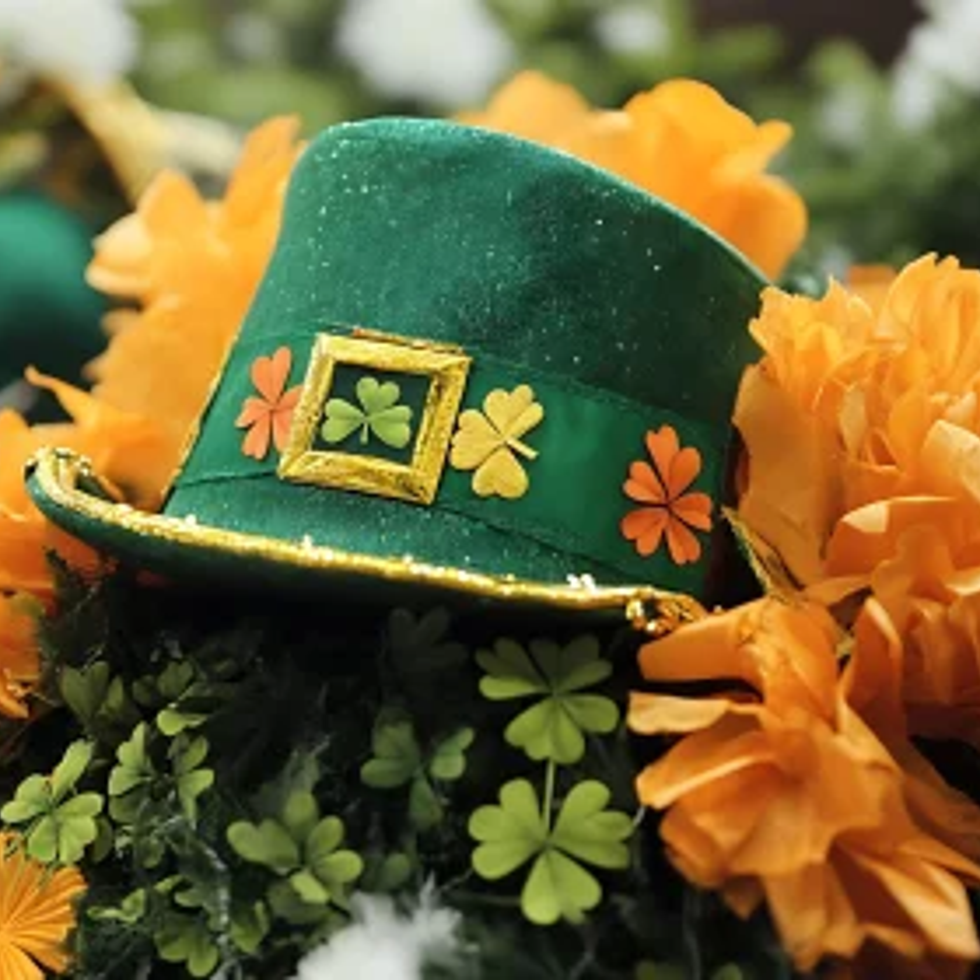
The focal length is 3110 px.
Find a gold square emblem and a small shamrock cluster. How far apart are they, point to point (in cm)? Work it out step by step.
Gold square emblem: at (376, 414), depth ≈ 60.8 cm
Small shamrock cluster: at (554, 750), depth ≈ 57.1 cm
Difference in the image plane ≈ 7.0 cm
Depth difference = 60.8 − 57.1 = 3.7 cm
Distance = √(difference in the image plane² + depth difference²) = √(7.0² + 3.7²) = 7.9 cm
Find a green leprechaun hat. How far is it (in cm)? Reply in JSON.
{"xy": [456, 386], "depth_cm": 60.9}
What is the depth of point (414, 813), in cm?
57.0
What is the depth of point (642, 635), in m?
0.589
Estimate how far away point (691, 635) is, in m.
0.572
